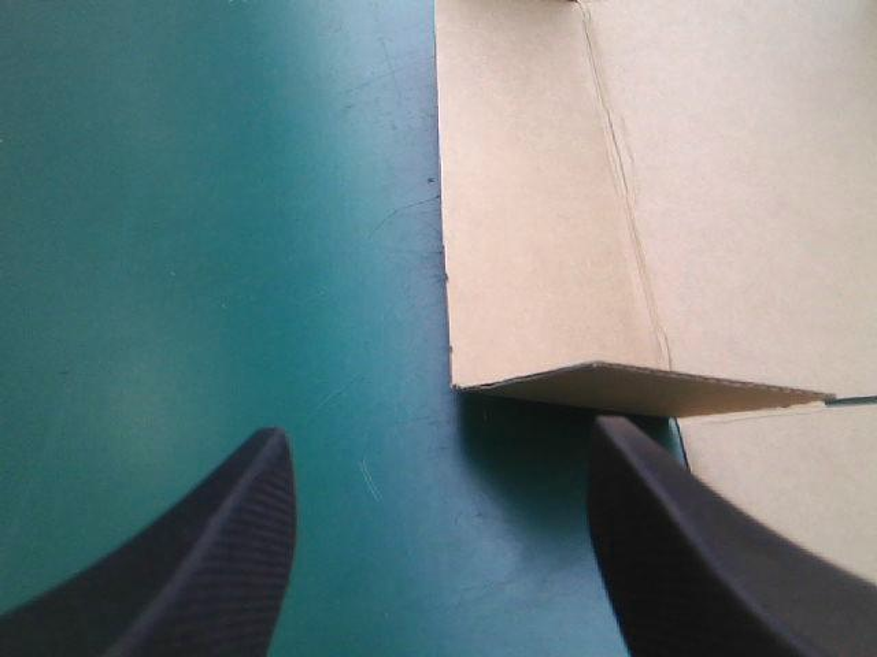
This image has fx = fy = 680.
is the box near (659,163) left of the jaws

nope

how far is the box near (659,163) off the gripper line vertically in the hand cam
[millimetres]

Jog 10 millimeters up.

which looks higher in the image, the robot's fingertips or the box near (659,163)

In the image, the box near (659,163) appears higher than the robot's fingertips.

